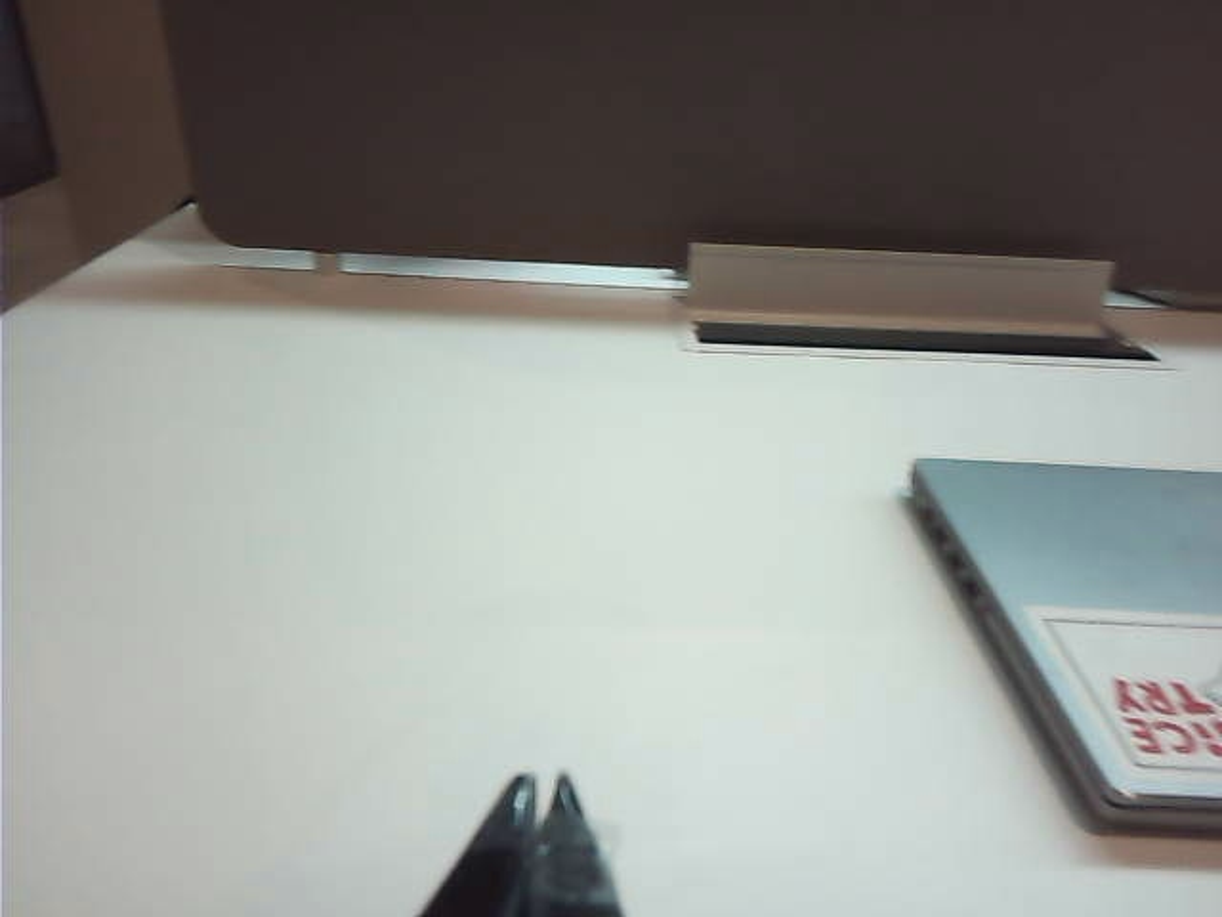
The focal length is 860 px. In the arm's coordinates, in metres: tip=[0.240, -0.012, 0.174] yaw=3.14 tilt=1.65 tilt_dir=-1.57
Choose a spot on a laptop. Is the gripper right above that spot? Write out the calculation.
Laptop: pixel (1091, 610)
Spot straight below the gripper: below the picture
Gap right in the picture ≈ 0.205 m
Gap up in the picture ≈ 0.235 m
Picture right, in the arm's axes = (cos(yaw), sin(yaw)) = (cos(3.14), sin(3.14)) = (-1.000, 0.002)
Picture up, in the arm's axes = (-sin(yaw), cos(yaw)) = (-0.002, -1.000)
Move = gap right * picture right + gap up * picture up = 0.205 * (-1.000, 0.002) + 0.235 * (-0.002, -1.000) = (-0.205, -0.235) m
New position = tip + move = (0.240, -0.012) + (-0.205, -0.235) = (0.035, -0.247) m
Length of the move = sqrt((-0.205)^2 + (-0.235)^2) = 0.312 m
Lined up (within 0.02 m)? 0.312 >= 0.02, so no
